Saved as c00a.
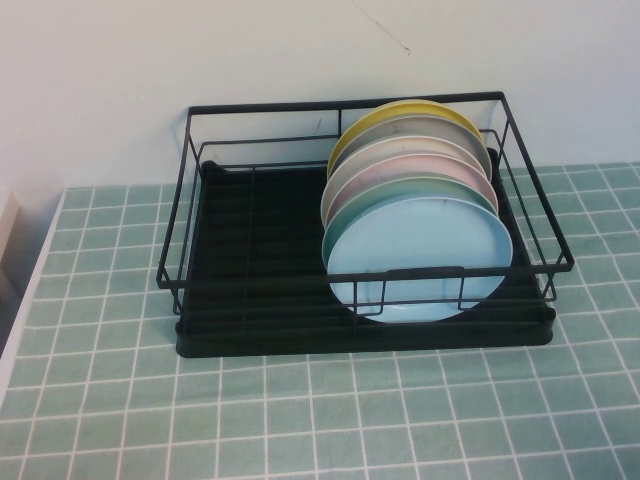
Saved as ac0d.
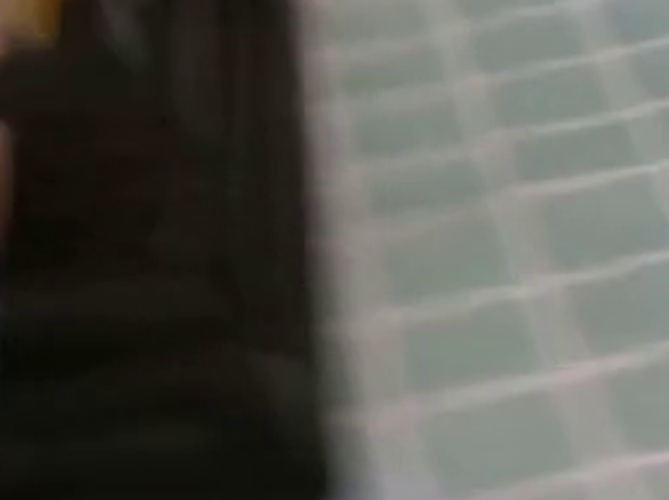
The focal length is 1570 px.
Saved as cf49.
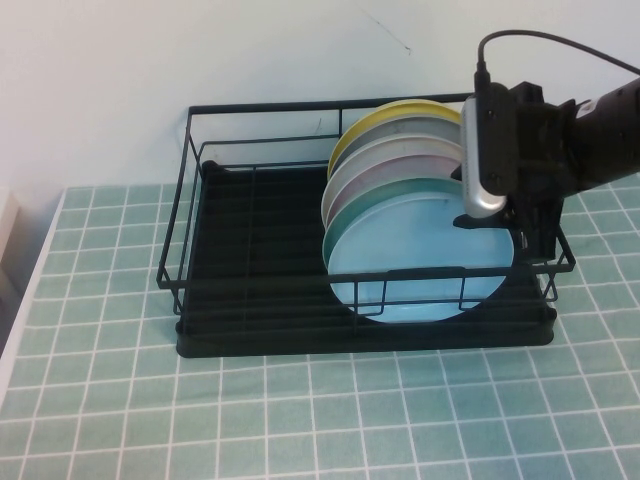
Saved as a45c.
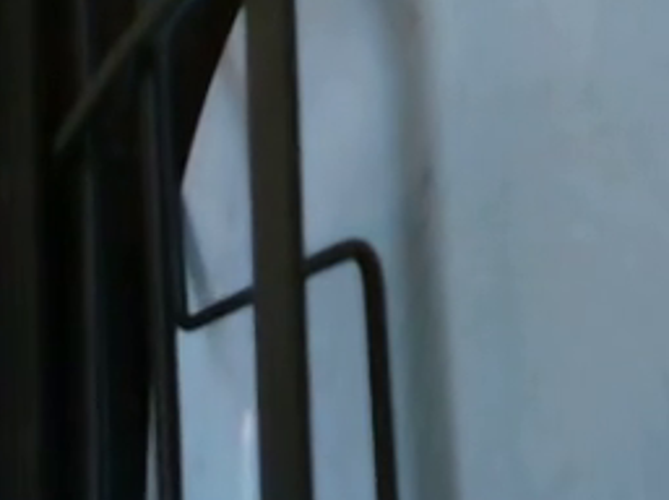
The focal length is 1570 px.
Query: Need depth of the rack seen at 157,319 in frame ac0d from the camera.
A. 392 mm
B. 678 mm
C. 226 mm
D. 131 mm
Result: A. 392 mm
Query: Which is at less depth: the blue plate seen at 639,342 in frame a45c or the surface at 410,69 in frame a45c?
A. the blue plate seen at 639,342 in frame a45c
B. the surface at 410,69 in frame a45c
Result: A. the blue plate seen at 639,342 in frame a45c
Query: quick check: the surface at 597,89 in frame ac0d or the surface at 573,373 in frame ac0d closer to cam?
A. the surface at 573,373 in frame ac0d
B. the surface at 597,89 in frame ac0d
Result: A. the surface at 573,373 in frame ac0d
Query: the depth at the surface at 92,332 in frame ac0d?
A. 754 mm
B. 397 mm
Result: B. 397 mm
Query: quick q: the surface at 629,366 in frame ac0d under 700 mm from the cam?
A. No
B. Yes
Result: B. Yes
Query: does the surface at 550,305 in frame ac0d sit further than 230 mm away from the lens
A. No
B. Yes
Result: B. Yes
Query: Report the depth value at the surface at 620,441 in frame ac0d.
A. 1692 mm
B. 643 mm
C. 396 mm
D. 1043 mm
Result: C. 396 mm
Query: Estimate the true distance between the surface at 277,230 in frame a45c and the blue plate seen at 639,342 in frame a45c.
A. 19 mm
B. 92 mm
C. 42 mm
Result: C. 42 mm
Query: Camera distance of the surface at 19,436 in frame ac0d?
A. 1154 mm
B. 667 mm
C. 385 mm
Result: C. 385 mm
